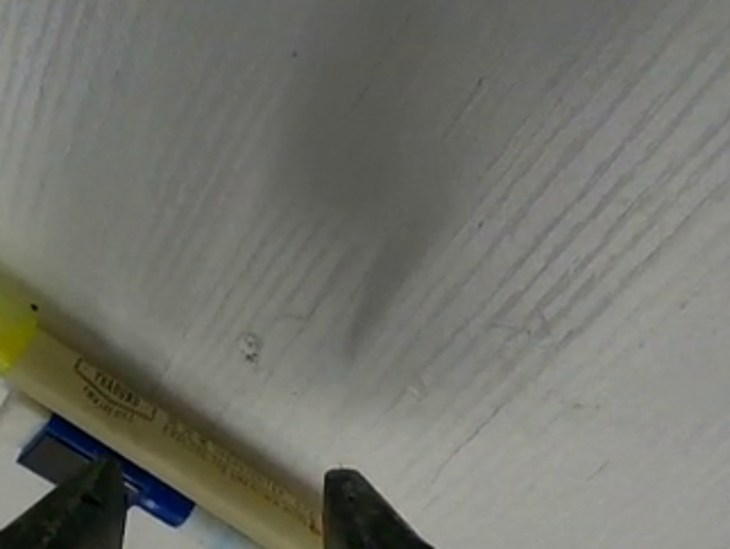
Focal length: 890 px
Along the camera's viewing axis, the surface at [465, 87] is 126 mm out.
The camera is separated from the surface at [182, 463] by 161 mm.
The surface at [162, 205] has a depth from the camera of 140 mm.
